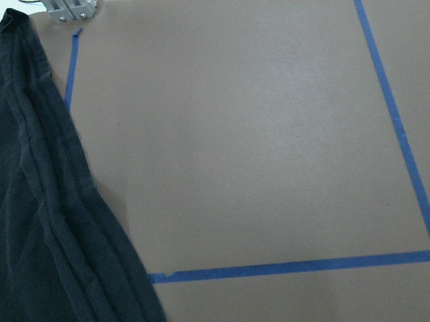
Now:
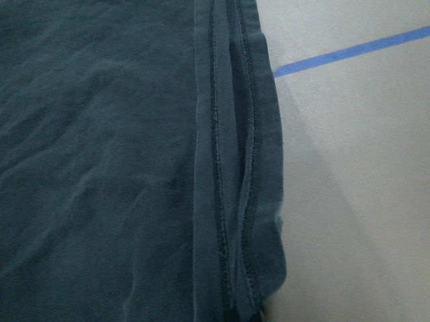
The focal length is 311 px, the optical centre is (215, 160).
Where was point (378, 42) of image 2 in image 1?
[256, 267]
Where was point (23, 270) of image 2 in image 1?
out of view
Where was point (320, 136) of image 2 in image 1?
out of view
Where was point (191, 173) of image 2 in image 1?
out of view
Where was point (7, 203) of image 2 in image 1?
out of view
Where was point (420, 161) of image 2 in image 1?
out of view
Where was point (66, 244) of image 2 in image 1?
out of view
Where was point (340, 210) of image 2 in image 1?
out of view
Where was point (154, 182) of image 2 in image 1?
out of view
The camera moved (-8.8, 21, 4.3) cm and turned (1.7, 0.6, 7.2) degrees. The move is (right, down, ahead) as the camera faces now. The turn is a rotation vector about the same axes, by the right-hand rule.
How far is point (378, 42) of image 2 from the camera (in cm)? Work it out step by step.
In image 1: (256, 267)
Lens distortion: small
Corrected for the turn = (256, 267) rotated by (-1.7, -0.6, -7.2) degrees = (267, 271)
Parallax in y = 271 - 42 = 229 px
Pixels from centre = 271 - 160 = 111 px
Depth = (focal length · move down - pixels from centre · move ahead) / parallax = (311 · 21 - 111 · 4.3) / 229 = (6531 - 477.3) / 229 = 6053.7 / 229 = 26.4 cm
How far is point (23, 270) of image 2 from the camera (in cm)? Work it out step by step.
In image 1: out of view, so can't triangulate
Depth by eye ≈ 22.6 cm
